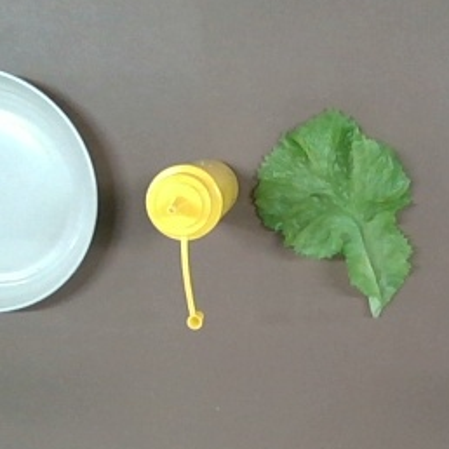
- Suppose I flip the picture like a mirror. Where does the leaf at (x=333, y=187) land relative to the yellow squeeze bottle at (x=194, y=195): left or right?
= left
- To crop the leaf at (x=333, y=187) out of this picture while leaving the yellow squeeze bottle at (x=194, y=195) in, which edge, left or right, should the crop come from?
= right
